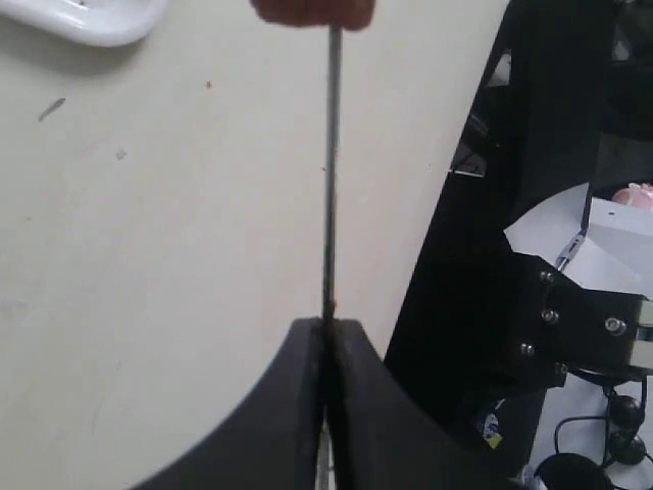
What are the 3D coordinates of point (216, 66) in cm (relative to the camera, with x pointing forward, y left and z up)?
(24.8, 5.3, 7.6)

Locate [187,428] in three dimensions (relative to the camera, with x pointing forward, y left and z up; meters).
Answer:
(0.237, 0.064, -0.097)

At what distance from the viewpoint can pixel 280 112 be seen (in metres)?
0.267

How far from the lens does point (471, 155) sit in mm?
510

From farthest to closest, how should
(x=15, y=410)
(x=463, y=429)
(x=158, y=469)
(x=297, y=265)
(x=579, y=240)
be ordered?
1. (x=579, y=240)
2. (x=463, y=429)
3. (x=297, y=265)
4. (x=158, y=469)
5. (x=15, y=410)

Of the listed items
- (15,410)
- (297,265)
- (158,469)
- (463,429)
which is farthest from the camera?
(463,429)

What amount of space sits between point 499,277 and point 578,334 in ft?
0.202

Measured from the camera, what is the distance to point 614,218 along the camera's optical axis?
0.575 metres

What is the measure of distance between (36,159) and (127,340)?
85 mm

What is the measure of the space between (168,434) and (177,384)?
0.022 metres

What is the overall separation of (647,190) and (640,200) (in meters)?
0.024

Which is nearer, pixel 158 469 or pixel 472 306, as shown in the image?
pixel 158 469

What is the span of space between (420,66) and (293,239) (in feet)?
0.476

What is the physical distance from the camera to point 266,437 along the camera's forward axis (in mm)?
70

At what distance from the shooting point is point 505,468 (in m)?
0.463

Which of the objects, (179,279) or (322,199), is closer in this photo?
(179,279)

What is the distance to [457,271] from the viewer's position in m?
0.400

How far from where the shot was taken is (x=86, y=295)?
0.215 m

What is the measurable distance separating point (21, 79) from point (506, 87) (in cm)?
36.9

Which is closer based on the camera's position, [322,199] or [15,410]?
[15,410]

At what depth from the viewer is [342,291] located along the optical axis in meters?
0.287

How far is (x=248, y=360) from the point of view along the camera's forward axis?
0.255m

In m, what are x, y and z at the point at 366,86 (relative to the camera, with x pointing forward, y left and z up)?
(0.300, -0.025, 0.081)
